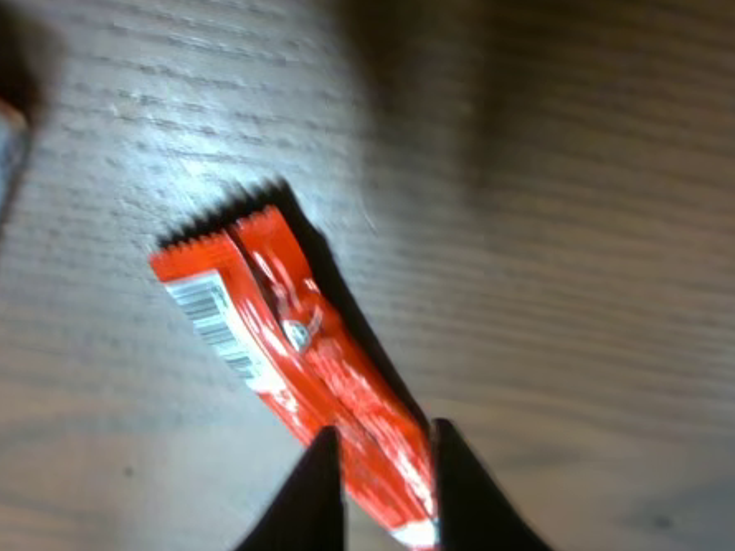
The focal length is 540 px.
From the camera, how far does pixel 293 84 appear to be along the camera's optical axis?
0.323 ft

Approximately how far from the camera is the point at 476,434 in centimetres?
16.4

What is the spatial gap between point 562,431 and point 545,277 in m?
0.06

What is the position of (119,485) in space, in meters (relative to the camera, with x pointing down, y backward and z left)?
(0.069, -0.176, 0.081)

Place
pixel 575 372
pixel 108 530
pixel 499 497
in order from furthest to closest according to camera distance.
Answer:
1. pixel 108 530
2. pixel 575 372
3. pixel 499 497

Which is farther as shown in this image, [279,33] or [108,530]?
[108,530]

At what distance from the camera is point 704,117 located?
0.340ft

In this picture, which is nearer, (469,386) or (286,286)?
(286,286)

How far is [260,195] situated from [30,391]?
9.3cm

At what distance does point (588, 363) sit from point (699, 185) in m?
0.06

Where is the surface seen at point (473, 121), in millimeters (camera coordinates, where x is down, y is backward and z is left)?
(-30, -103, -21)

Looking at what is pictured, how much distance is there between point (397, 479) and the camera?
15.9 centimetres

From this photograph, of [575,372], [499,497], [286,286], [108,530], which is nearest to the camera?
[499,497]

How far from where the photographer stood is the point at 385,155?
10.7cm

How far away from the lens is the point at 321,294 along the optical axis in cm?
12.2

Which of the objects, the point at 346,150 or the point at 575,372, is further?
the point at 575,372

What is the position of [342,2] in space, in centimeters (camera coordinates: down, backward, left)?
(-4.6, -9.0, 0.4)

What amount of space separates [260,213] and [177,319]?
0.04m

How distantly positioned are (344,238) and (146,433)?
91mm

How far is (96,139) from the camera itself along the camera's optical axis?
0.341 ft

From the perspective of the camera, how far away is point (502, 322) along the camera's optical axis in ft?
0.44

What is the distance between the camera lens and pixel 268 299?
0.392ft

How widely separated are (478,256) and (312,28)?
0.06m
